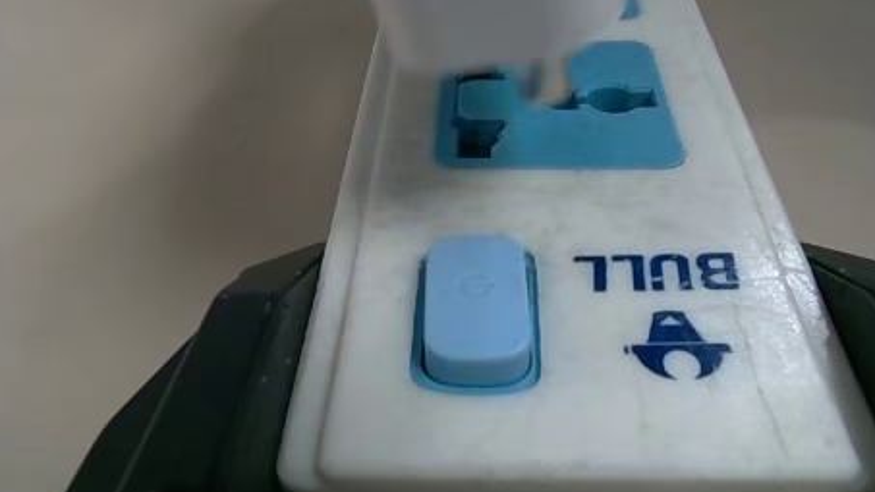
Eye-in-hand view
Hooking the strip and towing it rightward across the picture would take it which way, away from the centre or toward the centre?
away from the centre
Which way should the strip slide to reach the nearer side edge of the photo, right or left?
right
